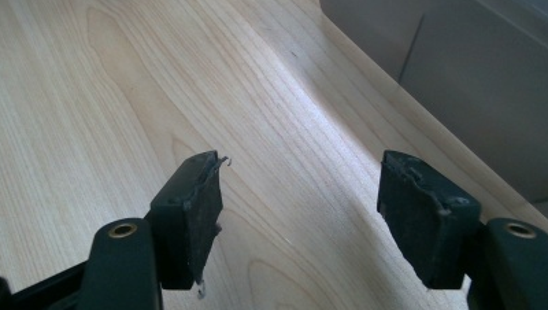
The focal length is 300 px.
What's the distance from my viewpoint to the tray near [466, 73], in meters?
0.103

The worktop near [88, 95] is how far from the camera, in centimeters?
17.8

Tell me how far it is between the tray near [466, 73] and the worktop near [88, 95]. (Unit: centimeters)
19.4

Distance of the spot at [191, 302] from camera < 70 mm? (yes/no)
No.

